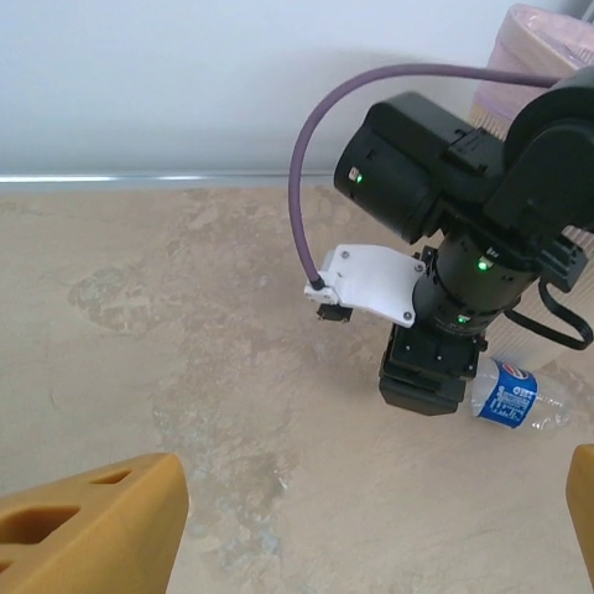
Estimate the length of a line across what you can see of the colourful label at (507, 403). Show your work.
Real size ≈ 5.5 cm
Edges: (500, 423), (520, 369)
Size in pixels = sqrt((520 - 500)^2 + (423 - 369)^2) = 58 px
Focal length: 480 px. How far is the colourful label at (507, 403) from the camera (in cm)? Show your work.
Depth = focal length * real size / size in pixels = 480 * 5.5 / 58 = 45.5 cm
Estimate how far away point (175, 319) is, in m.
0.440
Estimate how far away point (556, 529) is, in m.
0.435
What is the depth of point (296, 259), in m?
0.552
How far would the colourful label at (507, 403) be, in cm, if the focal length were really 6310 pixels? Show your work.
Depth = focal length * real size / size in pixels = 6310 * 5.5 / 58 = 598.4 cm
